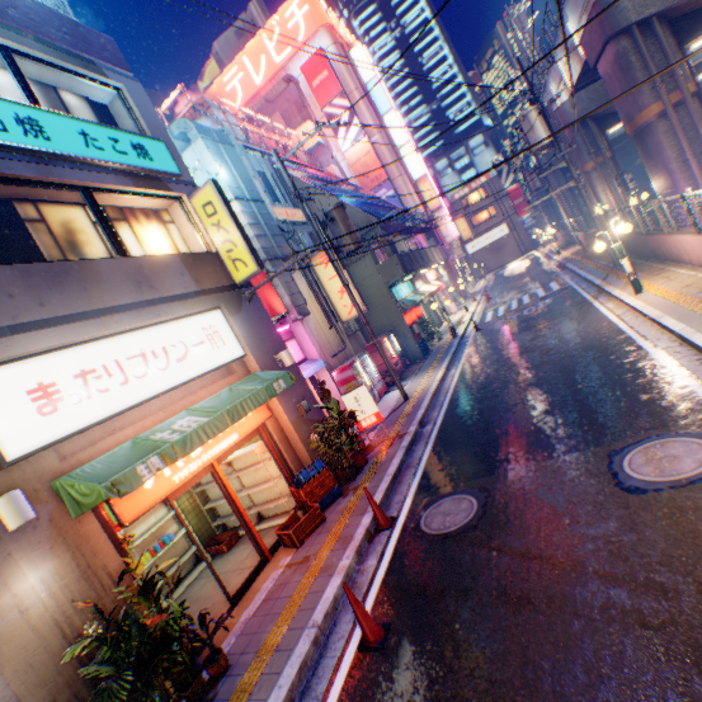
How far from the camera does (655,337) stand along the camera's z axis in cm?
984

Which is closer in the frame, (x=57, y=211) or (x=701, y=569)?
(x=701, y=569)

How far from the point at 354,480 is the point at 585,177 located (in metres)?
29.3

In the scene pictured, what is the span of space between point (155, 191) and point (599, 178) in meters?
29.1

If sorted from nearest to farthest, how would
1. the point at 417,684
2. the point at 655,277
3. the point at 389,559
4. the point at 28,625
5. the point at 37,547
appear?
the point at 417,684 < the point at 28,625 < the point at 37,547 < the point at 389,559 < the point at 655,277

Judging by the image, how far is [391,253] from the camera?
839 inches

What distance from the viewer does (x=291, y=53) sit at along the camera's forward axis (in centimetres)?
4096

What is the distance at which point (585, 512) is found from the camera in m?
5.49

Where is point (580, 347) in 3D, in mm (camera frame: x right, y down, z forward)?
(6404, -78, 11772)

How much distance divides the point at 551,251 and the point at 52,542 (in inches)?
1773

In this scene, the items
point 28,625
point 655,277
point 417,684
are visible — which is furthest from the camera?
point 655,277

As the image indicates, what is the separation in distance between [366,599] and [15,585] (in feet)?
15.0

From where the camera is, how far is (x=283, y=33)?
4073cm

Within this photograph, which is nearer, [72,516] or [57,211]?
[72,516]

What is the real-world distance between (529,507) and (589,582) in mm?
1704

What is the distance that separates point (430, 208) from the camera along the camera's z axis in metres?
41.9

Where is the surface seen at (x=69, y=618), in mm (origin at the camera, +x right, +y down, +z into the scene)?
(-3659, 3475, 4911)

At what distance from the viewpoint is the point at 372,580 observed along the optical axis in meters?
6.24

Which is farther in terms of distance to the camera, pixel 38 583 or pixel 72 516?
pixel 72 516

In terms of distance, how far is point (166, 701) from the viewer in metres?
4.70

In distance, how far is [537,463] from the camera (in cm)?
716

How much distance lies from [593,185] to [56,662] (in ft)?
114

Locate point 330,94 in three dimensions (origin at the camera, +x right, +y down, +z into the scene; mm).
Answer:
(-2064, -24306, 39870)
